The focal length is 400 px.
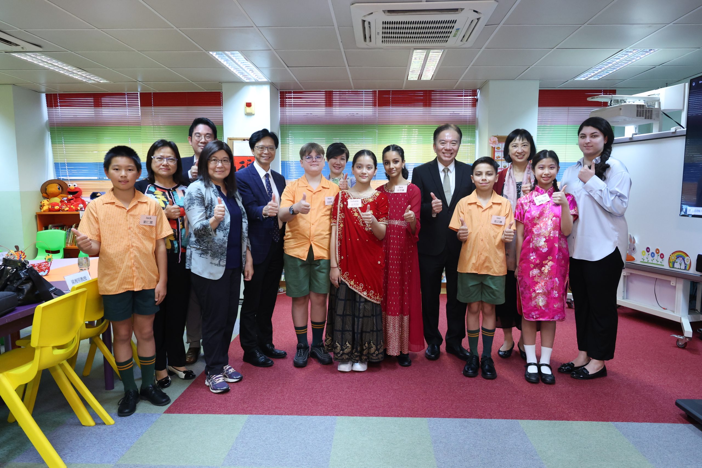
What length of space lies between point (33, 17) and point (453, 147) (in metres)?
3.71

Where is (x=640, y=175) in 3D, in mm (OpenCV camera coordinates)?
(2875, -586, 3943)

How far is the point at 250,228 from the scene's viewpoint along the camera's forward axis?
108 inches

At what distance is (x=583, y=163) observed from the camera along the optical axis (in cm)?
275

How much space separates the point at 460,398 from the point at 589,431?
2.23 feet

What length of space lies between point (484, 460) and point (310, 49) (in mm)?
3946

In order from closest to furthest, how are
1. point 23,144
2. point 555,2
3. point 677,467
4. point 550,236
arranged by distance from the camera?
point 677,467 < point 550,236 < point 555,2 < point 23,144

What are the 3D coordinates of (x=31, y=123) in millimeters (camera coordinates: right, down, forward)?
(-4686, -1622, 5820)

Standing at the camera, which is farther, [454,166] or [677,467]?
[454,166]

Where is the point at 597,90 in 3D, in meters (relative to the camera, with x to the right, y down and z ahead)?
(3.65, -2.11, 5.86)

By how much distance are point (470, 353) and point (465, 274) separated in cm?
59

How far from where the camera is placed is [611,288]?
2.61 metres

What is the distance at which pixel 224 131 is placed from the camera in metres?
5.53

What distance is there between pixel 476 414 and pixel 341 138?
4.71 meters

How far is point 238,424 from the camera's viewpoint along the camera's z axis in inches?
84.8

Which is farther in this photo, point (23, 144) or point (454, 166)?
point (23, 144)

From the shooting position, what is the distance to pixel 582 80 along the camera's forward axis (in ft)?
17.4

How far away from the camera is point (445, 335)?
3.48m

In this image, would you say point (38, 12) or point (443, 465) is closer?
point (443, 465)

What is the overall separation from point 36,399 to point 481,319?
3013 mm

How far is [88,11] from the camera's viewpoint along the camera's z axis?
3277 mm

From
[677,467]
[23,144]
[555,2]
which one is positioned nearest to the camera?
[677,467]

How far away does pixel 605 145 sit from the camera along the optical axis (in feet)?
8.57
